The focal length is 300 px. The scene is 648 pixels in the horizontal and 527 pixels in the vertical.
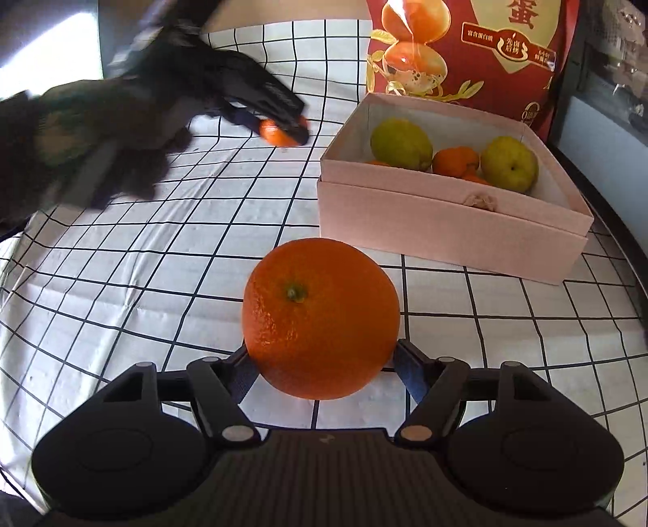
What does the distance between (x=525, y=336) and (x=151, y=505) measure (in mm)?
208

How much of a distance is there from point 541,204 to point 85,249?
0.401 m

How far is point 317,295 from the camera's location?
9.7 cm

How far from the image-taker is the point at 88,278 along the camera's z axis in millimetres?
212

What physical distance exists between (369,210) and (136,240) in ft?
0.702

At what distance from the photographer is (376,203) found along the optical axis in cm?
19.2

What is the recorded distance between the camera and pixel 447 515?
34mm

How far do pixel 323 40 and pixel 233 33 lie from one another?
14.6cm

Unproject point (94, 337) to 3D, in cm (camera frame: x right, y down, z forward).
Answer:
(-17.3, 4.8, 17.1)

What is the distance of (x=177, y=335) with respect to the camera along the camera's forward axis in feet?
0.576

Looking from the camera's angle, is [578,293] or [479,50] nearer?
[578,293]

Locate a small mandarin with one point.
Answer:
(276, 136)

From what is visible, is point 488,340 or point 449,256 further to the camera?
point 449,256

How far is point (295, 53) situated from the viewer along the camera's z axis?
366 millimetres

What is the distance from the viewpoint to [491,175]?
0.258 metres

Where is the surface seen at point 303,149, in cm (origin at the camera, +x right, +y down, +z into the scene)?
(-2.9, -15.1, 34.5)

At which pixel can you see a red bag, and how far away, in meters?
(466, 49), 0.241 meters

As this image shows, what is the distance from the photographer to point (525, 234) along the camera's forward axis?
171mm

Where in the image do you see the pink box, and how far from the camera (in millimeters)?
[446,221], 186 millimeters

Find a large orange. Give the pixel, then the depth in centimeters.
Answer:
(321, 317), 9.5 centimeters

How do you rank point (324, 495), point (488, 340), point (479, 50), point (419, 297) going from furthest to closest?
point (479, 50) → point (419, 297) → point (488, 340) → point (324, 495)
